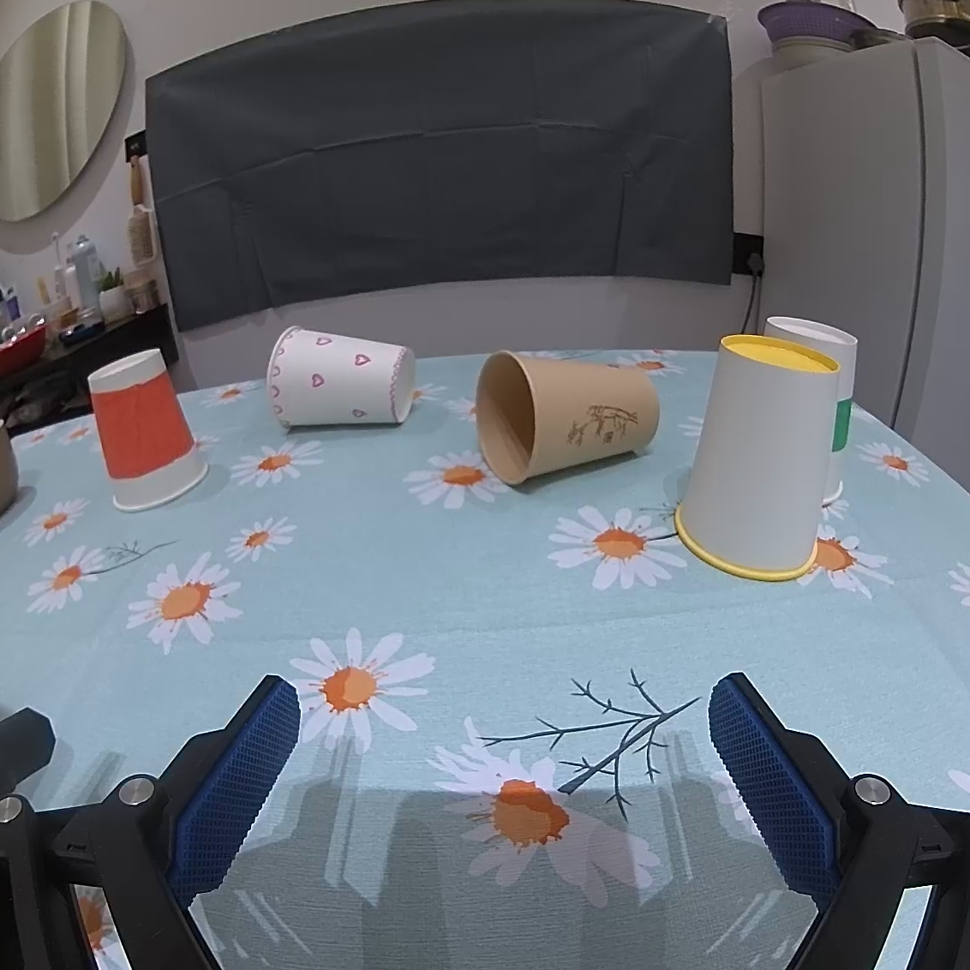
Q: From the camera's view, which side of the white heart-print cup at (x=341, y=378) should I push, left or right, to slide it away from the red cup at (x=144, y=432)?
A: Left
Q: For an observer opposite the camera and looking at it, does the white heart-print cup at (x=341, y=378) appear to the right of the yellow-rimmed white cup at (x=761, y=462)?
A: Yes
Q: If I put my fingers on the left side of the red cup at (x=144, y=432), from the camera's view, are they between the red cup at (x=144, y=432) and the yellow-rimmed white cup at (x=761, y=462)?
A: No
